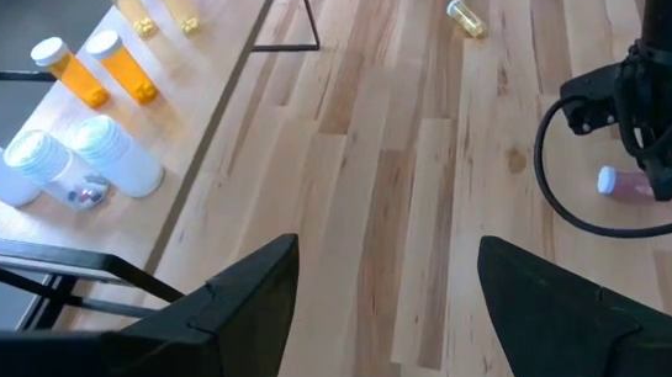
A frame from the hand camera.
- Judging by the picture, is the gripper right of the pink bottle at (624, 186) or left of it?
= left
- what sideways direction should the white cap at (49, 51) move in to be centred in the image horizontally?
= right
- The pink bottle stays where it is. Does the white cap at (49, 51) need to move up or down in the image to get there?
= down
